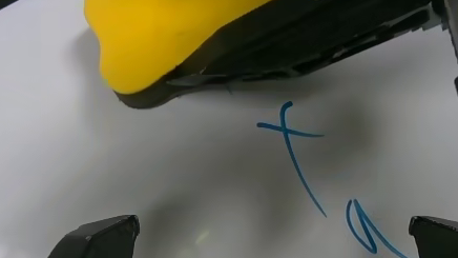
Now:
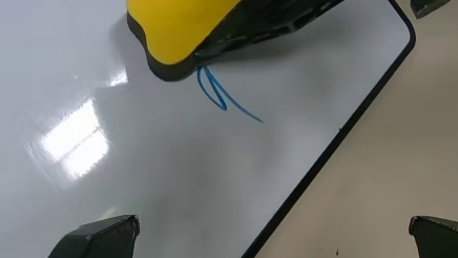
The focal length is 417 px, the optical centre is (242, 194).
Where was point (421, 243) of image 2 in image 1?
on the gripper
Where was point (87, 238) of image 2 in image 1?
on the gripper
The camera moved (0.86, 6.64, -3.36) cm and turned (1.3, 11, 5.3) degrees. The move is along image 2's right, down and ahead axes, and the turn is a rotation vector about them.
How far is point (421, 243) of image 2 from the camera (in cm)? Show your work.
In image 1: it moves with the camera, so can't triangulate
Depth by eye: about 10.1 cm
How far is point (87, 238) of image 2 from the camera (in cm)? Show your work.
In image 1: it moves with the camera, so can't triangulate
Depth by eye: about 7.6 cm
